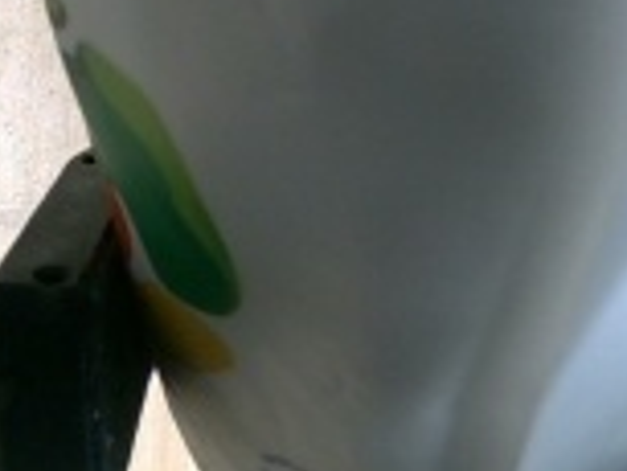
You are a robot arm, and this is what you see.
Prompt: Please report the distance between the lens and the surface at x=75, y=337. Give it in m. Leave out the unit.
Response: 0.076

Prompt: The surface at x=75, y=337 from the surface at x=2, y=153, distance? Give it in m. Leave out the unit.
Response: 0.116

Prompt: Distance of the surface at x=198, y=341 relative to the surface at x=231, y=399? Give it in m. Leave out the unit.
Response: 0.006

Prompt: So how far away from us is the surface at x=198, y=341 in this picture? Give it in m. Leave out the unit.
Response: 0.079

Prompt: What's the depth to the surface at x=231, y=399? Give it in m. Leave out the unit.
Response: 0.080

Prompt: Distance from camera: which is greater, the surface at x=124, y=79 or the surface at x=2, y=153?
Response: surface at x=2, y=153

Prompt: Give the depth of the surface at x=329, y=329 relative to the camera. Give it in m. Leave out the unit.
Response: 0.067

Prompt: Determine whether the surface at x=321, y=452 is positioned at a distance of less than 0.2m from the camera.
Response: Yes.

